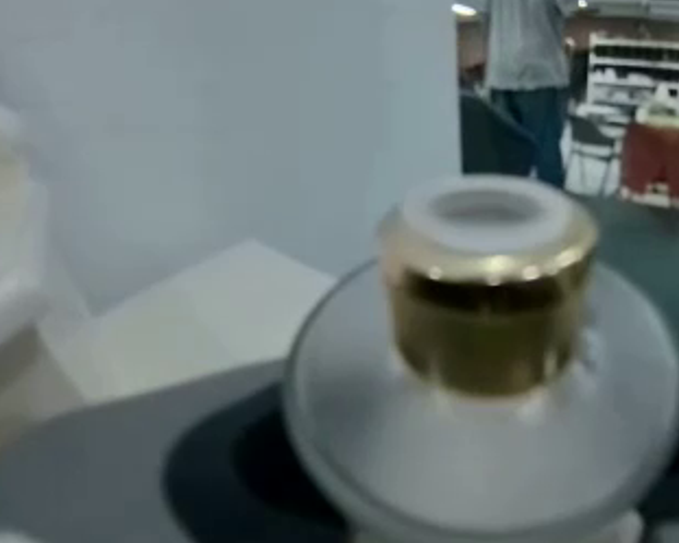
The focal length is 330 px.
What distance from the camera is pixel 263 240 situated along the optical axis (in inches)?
12.10

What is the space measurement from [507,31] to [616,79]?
383.0cm

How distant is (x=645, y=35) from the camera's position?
2236 mm

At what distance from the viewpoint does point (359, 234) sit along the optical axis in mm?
394

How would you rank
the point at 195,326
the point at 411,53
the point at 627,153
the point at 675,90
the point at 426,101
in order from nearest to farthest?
the point at 195,326
the point at 411,53
the point at 426,101
the point at 627,153
the point at 675,90

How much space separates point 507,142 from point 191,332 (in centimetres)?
80.3

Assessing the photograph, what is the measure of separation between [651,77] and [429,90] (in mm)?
4819

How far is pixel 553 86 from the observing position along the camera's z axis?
0.99 m

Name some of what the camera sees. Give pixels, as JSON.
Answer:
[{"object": "small bottle", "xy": [485, 358]}]

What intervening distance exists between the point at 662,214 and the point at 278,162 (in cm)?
217.5

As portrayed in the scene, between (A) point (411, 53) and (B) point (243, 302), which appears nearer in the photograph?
(B) point (243, 302)

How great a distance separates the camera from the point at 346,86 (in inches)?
12.19

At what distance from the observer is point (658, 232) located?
46.75 inches

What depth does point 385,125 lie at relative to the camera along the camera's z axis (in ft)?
1.20

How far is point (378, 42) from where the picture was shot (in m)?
0.31

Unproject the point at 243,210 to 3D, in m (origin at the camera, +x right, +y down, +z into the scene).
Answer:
(-0.080, -0.047, 0.284)

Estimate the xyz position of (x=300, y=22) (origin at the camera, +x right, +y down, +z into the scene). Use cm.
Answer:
(-5.1, -21.0, 25.0)

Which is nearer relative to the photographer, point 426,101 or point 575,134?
point 426,101
